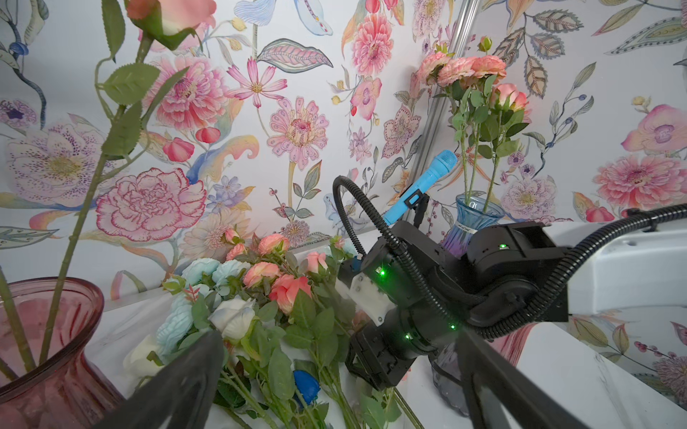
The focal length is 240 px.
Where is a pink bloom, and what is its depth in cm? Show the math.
Location: (151, 204)
Edges: (149, 170), (153, 239)
Span in the image = √((153 - 149)² + (239 - 170)²) = 69 px
True span ≈ 12.3 cm
Distance from the camera = focal length × true span / span in the image = 240 × 12.3 / 69 = 42.8 cm
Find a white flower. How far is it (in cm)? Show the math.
Location: (232, 316)
Edges: (221, 303), (248, 327)
Span in the image = √((248 - 221)² + (327 - 303)²) = 36 px
True span ≈ 5.1 cm
Distance from the camera = focal length × true span / span in the image = 240 × 5.1 / 36 = 34.0 cm
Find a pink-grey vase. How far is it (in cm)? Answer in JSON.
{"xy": [65, 395], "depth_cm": 18.1}
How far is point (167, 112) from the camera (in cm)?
37.8
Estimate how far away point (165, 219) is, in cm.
43.9
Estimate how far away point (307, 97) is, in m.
0.511
